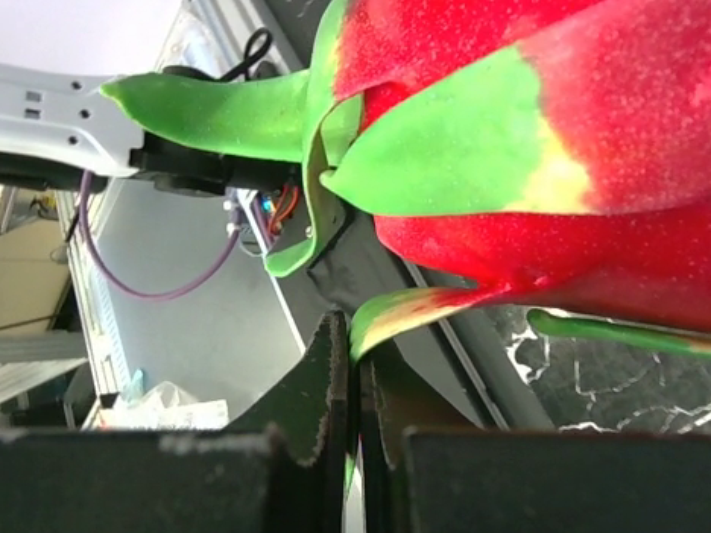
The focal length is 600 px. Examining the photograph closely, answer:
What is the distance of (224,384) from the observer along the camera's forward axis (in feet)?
1.966

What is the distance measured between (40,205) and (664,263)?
297.8 centimetres

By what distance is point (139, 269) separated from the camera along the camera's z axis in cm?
76.4

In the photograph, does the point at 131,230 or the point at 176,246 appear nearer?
the point at 176,246

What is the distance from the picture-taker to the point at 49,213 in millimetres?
2761

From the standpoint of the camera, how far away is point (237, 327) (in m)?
0.582

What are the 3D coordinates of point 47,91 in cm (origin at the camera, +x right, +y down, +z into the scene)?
(-18.8, -10.7, 36.0)

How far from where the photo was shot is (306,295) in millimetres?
498

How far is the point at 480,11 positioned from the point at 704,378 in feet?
0.848

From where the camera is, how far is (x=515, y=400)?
0.354 metres

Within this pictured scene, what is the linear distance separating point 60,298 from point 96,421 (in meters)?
2.734

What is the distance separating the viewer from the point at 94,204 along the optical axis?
0.896 m

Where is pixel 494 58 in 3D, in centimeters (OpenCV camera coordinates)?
(1.9, -2.9, 8.1)

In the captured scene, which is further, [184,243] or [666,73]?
[184,243]

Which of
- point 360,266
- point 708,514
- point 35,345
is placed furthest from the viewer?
point 35,345

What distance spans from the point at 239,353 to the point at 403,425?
20.39 inches

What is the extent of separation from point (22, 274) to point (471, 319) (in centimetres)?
319.3

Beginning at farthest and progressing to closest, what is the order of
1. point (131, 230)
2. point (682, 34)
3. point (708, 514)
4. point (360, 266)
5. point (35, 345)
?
point (35, 345)
point (131, 230)
point (360, 266)
point (682, 34)
point (708, 514)

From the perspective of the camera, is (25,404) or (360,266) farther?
(25,404)

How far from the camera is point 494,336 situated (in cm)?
36.5

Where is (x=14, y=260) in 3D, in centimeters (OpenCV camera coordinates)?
(-175.3, -3.2, 305.1)

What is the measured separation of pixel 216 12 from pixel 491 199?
625 millimetres

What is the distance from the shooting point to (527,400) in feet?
1.141
